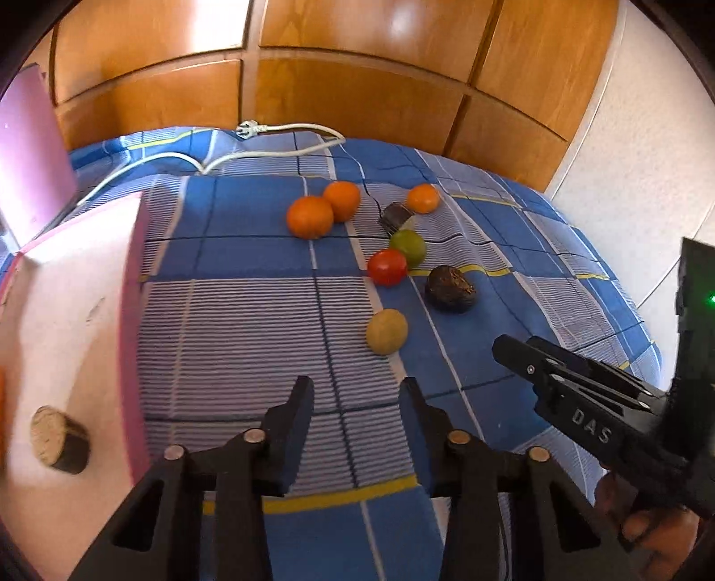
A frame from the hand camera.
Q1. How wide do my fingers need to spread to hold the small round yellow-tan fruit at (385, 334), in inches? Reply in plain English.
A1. For the small round yellow-tan fruit at (385, 334), the width is 1.0 in.

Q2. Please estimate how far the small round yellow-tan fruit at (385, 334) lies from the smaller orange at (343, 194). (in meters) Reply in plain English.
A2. The distance of the small round yellow-tan fruit at (385, 334) from the smaller orange at (343, 194) is about 0.140 m.

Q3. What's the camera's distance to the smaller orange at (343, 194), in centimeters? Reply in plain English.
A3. From where the picture was taken, the smaller orange at (343, 194) is about 23.2 cm away.

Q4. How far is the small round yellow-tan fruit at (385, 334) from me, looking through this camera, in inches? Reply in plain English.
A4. The small round yellow-tan fruit at (385, 334) lies at roughly 6.4 in from the camera.

